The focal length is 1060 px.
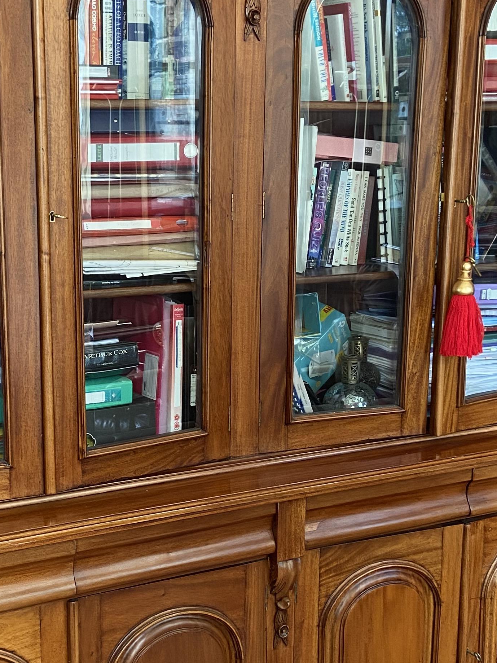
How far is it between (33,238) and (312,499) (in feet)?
2.57

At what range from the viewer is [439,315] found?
2.26 metres

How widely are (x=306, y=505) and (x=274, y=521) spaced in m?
0.08

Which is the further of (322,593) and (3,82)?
(322,593)

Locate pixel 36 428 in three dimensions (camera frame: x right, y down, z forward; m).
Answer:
(-0.37, 0.17, 1.82)

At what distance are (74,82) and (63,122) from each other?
71 mm

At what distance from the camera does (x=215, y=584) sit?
6.70ft

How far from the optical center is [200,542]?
201 centimetres

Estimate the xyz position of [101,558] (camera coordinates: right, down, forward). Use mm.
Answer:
(-265, 411, 1894)

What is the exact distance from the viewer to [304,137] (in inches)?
82.0

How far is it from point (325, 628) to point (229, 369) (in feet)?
1.98

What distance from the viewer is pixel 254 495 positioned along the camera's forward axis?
201 cm

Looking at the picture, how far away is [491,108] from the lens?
2.28m

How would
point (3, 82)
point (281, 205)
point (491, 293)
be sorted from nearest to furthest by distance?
point (3, 82), point (281, 205), point (491, 293)

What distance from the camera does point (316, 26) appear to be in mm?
2046

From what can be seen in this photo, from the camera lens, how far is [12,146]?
1.72 meters

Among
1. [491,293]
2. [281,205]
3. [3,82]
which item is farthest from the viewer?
[491,293]

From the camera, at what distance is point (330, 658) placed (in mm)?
2219

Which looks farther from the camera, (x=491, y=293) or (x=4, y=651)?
(x=491, y=293)

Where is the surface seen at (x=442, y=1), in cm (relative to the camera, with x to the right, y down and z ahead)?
(38, -65, 216)

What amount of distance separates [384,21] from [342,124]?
0.21 metres

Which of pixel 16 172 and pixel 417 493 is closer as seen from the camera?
pixel 16 172

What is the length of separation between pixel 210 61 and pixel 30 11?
1.14 ft
